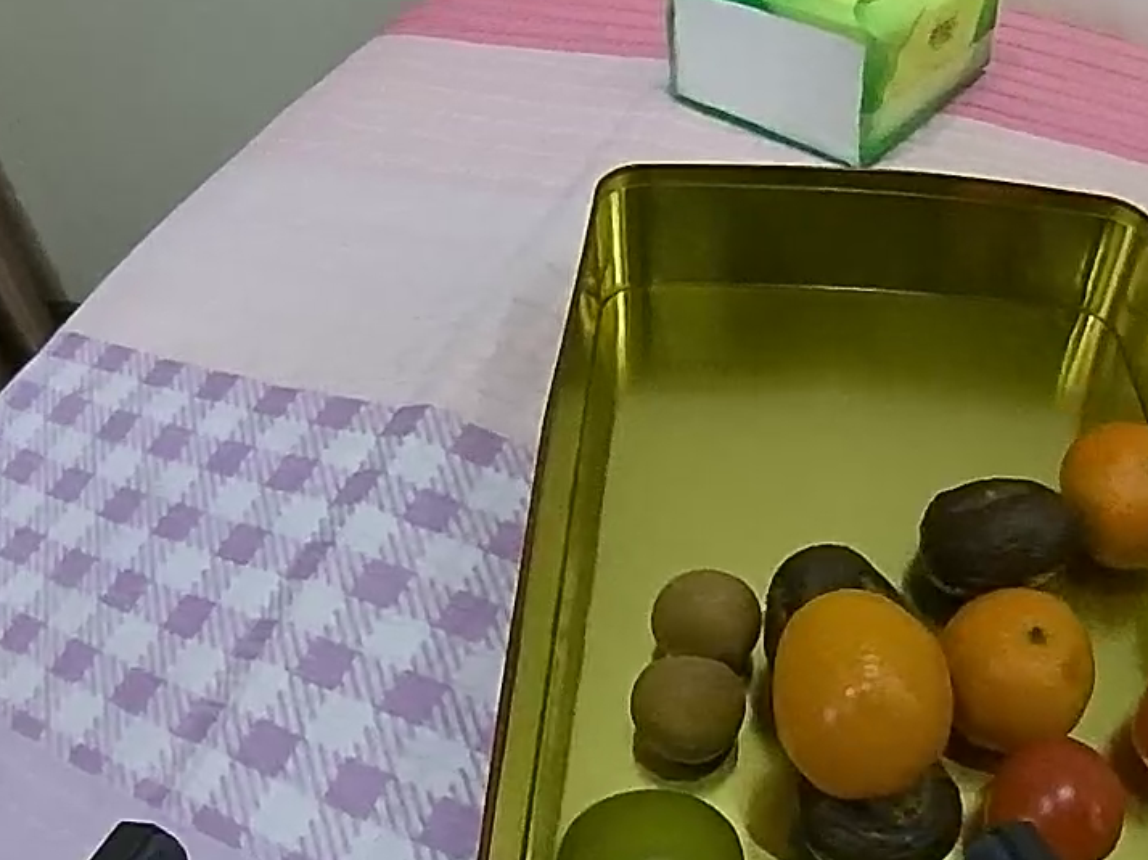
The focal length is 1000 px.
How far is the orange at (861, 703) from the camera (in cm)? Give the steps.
Physical size ≈ 3.9 cm
Edge pixels: (849, 588), (872, 797)
Size in the image = sqrt((872 - 849)^2 + (797 - 588)^2) = 210 px
Depth = focal length * physical size / size in the image = 1000 * 3.9 / 210 = 18.6 cm
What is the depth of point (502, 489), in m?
0.270
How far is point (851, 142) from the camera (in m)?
0.348
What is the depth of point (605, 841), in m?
0.180
